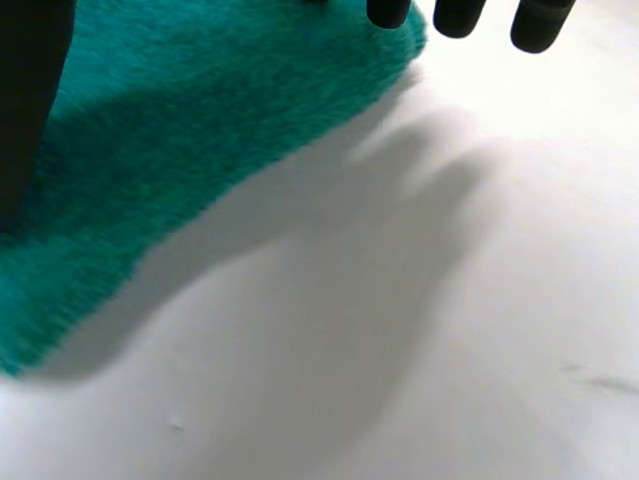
Taking depth into account, what's the distance between the surface at (246, 379) and the surface at (506, 107)? Answer in millimetres. Tell me briefly.
Answer:
Around 191 millimeters, point to point.
Estimate the true distance between the surface at (255, 236) and the surface at (476, 220). Answer in millimetres. Answer in a sentence.
Answer:
It's about 84 millimeters.
The surface at (558, 215) from the surface at (229, 450), distance? Answer in millimetres. Tell me briefly.
Answer:
About 157 millimeters apart.
How far is the surface at (586, 0) beyond the surface at (506, 107) as seen from the camera? Answer in millimetres. Tell me briefly.
Answer:
By about 169 millimeters.
